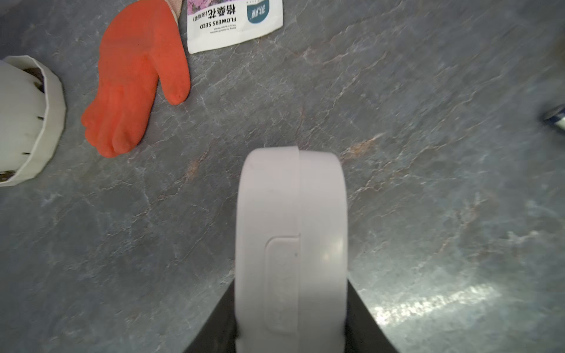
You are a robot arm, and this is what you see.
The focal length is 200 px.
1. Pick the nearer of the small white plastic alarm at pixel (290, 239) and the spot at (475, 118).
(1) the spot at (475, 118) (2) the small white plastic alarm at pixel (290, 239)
(2)
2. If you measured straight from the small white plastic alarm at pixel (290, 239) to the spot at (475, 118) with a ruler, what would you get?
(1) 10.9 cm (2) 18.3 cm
(2)
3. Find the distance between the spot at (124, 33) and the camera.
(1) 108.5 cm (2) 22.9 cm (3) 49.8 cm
(2)
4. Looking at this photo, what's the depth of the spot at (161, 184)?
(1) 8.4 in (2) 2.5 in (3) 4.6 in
(1)
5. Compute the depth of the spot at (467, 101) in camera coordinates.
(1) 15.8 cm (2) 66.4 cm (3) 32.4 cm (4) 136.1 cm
(1)
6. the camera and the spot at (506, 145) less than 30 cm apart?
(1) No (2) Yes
(2)
